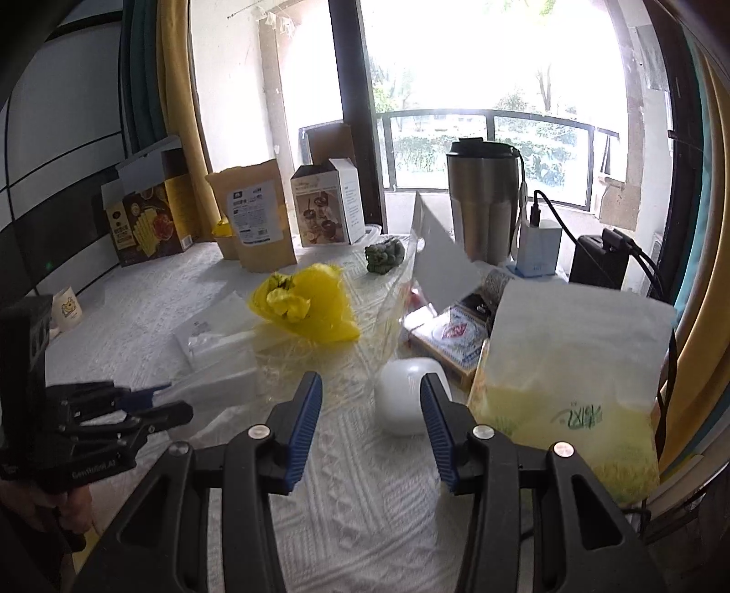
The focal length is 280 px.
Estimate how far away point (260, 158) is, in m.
1.888
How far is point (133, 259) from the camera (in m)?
0.660
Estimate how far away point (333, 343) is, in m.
0.267
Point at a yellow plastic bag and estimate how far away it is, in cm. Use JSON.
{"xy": [308, 303], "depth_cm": 18.3}
